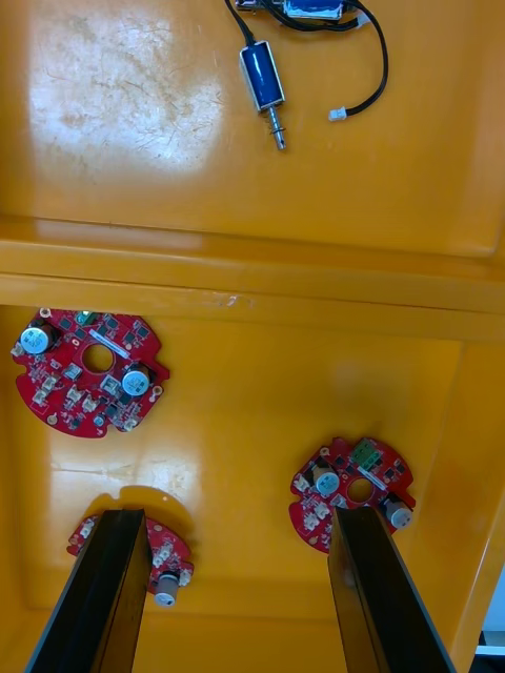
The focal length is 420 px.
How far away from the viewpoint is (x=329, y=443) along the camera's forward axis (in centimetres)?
28.8

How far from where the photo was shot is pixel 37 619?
0.326 m

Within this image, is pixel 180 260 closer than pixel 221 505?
Yes

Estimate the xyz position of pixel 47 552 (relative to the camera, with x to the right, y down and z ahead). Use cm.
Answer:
(-15.0, 17.5, 31.5)

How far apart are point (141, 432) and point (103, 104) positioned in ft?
0.668

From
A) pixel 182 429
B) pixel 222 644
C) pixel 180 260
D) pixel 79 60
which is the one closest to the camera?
pixel 180 260

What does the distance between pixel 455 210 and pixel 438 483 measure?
0.186 meters

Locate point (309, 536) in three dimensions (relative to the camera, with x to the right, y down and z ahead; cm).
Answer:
(4.8, 15.0, 29.4)

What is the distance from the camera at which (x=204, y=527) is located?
12.11 inches

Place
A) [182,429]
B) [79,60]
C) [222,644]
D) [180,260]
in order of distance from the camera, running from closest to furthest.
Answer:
[180,260] < [79,60] < [182,429] < [222,644]

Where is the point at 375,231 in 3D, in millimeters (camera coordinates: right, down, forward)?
(79, -57, 247)

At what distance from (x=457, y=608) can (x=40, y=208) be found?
0.358m

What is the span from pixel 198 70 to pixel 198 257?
4.37 inches

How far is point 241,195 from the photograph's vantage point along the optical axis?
24.0 cm

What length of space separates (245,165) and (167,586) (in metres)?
0.289

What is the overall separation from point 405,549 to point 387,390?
0.450 feet

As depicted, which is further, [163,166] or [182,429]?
[182,429]

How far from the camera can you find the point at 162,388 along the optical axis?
0.892 ft

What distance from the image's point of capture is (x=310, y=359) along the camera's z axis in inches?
10.64

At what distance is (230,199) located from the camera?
0.789 ft

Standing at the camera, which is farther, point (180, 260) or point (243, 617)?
point (243, 617)

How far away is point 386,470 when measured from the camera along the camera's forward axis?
0.957ft

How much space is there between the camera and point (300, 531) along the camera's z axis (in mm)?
292
